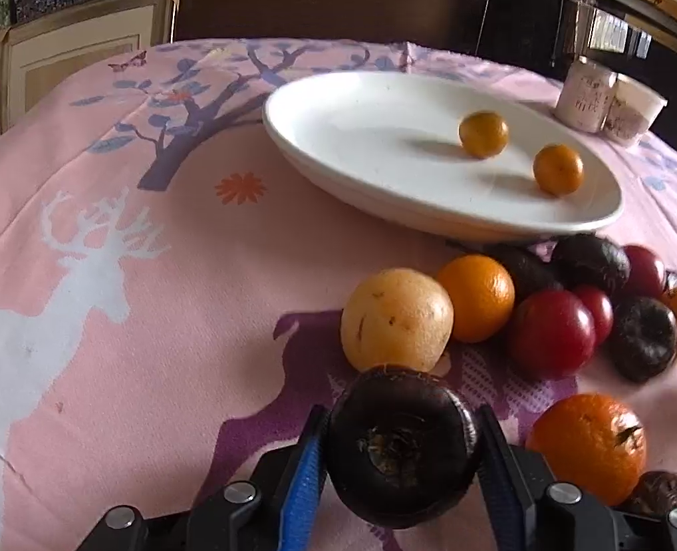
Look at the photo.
How far is the yellow fruit seen at x=396, y=329 from the surface at x=415, y=189?
=> Measured in 3D, the distance from the yellow fruit seen at x=396, y=329 to the surface at x=415, y=189 is 130 mm.
Could you tell me how far apart the surface at x=286, y=48 and the orange seen at x=588, y=450 really are?
=> distance from the surface at x=286, y=48 to the orange seen at x=588, y=450 is roughly 547 mm
What's the 3D distance the white oval plate seen at x=366, y=158 to the dark brown round fruit seen at x=402, y=454?
=> Straight-line distance, the white oval plate seen at x=366, y=158 to the dark brown round fruit seen at x=402, y=454: 215 mm.
how far apart the surface at x=112, y=70 and the surface at x=364, y=36
=> Measured point to point, the surface at x=112, y=70 and the surface at x=364, y=36 are 798 mm apart.
Need to know if the orange seen at x=588, y=450 is further from the camera than the yellow fruit seen at x=396, y=329. Write 1 for yes and 0 for no.
=> 0
